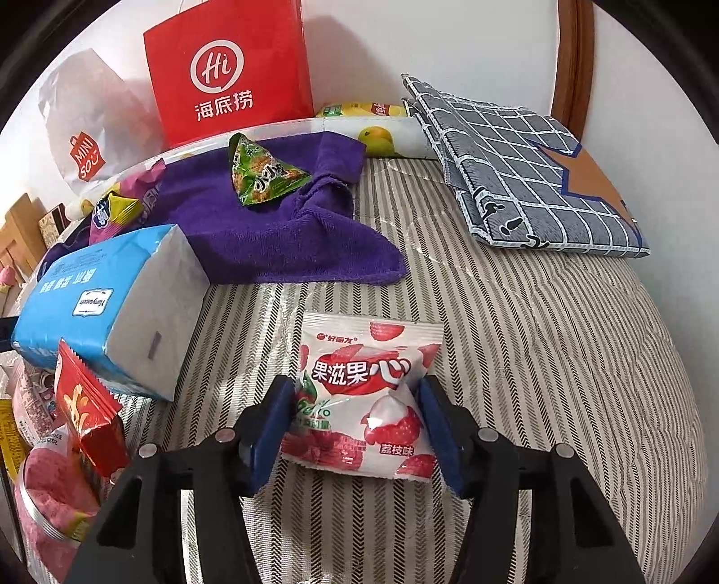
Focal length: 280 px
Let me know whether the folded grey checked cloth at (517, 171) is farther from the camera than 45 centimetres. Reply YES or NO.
NO.
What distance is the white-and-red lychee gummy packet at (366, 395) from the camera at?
About 9.9 centimetres.
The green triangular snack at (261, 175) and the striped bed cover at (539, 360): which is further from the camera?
The green triangular snack.
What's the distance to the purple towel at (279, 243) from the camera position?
About 14.7 centimetres.
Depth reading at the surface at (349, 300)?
About 15.9 centimetres.
